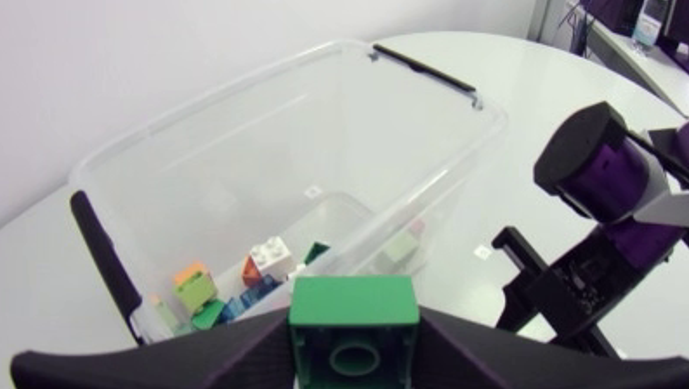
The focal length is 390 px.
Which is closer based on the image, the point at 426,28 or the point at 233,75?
the point at 233,75

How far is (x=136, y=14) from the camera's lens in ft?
1.44

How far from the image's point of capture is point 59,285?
358mm

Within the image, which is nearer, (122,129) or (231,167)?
(231,167)

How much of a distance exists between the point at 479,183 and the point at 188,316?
0.37 m

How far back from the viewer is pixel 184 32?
0.51 m

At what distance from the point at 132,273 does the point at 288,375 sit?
13.3 cm

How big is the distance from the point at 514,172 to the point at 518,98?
0.22 meters

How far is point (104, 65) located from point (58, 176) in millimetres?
178

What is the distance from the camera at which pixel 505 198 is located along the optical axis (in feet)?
1.51

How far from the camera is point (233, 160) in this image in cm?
33.1

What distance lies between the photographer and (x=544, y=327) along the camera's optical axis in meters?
0.34

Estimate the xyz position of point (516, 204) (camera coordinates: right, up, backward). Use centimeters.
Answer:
(21.2, -1.1, -45.4)

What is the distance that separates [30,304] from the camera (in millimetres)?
336

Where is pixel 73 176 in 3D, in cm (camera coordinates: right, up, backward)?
(-18.2, 1.4, -22.0)

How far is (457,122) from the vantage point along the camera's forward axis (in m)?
0.32

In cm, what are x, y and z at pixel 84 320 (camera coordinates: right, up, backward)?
(-27.4, -12.8, -33.2)

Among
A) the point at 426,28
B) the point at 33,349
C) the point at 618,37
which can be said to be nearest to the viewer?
the point at 33,349

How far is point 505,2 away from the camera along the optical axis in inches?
42.93

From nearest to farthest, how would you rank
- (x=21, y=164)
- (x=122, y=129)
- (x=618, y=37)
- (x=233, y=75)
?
(x=21, y=164) → (x=122, y=129) → (x=233, y=75) → (x=618, y=37)

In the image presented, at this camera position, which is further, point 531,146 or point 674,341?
point 531,146

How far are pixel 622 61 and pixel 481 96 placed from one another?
3.573ft

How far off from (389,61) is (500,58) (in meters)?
0.55
